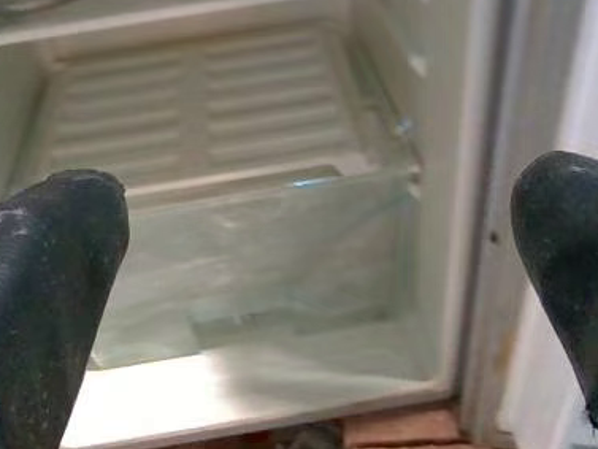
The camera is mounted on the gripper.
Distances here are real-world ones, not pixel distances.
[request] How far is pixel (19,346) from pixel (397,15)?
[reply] 50.4 cm
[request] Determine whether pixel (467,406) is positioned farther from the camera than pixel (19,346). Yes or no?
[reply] Yes
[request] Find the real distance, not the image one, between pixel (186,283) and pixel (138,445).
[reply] 16.6 cm
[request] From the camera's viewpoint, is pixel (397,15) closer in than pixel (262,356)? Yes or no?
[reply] Yes
